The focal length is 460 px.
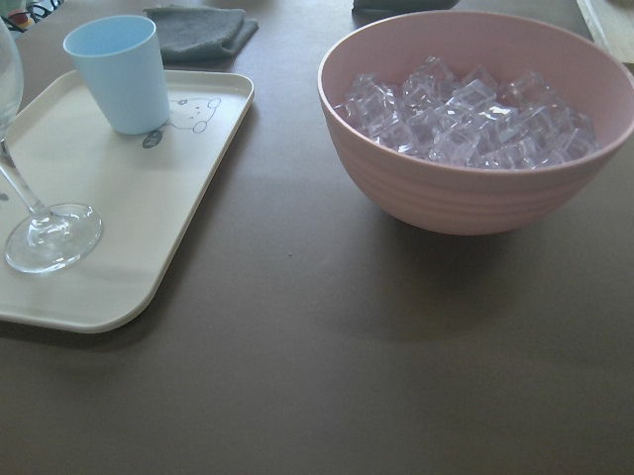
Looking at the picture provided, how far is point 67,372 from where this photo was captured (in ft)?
0.856

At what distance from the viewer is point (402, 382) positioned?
9.82 inches

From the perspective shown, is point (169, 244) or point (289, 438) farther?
point (169, 244)

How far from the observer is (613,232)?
0.311m

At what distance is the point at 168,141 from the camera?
38.9cm

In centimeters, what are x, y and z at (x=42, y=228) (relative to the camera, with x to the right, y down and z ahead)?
(-19.5, -0.9, 32.5)

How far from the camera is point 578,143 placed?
0.955 ft

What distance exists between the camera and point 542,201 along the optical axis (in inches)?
9.50

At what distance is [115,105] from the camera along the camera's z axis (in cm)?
37.8

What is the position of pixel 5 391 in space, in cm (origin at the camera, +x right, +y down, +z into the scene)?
(-17.4, 8.4, 25.5)

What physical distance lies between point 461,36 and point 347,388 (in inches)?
10.79

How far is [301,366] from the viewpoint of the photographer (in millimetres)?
257

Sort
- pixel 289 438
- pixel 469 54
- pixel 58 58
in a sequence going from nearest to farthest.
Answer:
pixel 289 438
pixel 469 54
pixel 58 58

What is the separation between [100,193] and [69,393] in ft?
0.526

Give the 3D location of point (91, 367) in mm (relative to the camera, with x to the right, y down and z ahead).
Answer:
(-129, 73, 262)

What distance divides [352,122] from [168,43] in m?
0.281

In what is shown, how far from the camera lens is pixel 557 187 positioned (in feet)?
0.766

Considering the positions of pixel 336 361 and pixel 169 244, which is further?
pixel 169 244

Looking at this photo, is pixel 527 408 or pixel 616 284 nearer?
pixel 527 408

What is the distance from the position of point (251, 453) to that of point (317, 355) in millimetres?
62

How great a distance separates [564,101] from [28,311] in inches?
15.12

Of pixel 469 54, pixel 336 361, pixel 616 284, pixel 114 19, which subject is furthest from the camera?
pixel 114 19

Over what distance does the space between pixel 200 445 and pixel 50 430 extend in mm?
82
